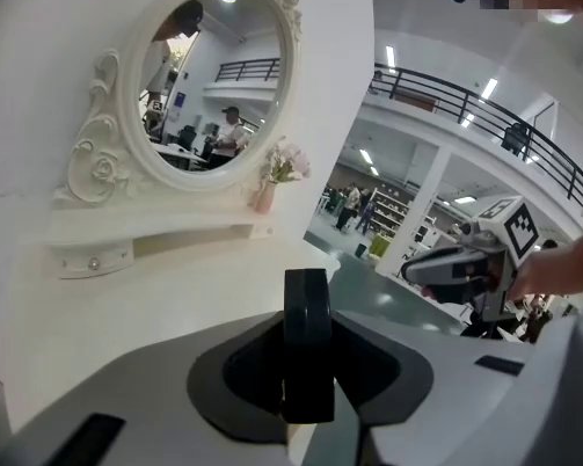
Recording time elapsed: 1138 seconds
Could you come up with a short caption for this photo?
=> White vanity in a busy workspace
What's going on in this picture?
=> A gripper is held in front of a white vanity with an ornate mirror and a vase of flowers, while people move about a large two-level room behind it.
Need depth of point column 278, row 148 from the camera. Round it. Tell me briefly.
=> 60 cm, roughly.
Which of point column 450, row 99 or point column 355, row 189 is the shorter distance from the camera? Tell me briefly.
=> Should be point column 450, row 99.
Which is more close to camera, the point at column 306, row 337 or point column 165, row 289? Answer in a sentence.
=> The closer one is the point at column 306, row 337.
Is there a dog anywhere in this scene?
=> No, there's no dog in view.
If I'm looking through this camera, how far away is point column 292, row 201? Round it. Answer in a sentence.
=> Its depth is about 100 cm.
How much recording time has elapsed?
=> 1138 seconds
